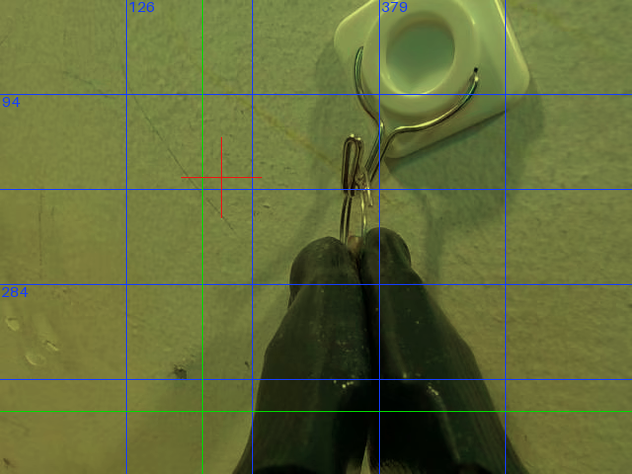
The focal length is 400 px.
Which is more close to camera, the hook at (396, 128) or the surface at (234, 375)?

The hook at (396, 128)

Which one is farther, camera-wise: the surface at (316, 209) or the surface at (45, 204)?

The surface at (45, 204)

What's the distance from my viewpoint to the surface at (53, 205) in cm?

20.5 cm

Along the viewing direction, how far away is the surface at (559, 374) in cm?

11.5 cm

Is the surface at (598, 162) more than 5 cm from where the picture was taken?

Yes

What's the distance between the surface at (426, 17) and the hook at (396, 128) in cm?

2.8 cm

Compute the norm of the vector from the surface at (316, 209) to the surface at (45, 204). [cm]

15.9 cm

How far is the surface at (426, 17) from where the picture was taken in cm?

10.1 cm

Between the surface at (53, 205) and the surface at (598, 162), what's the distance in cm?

23.0 cm

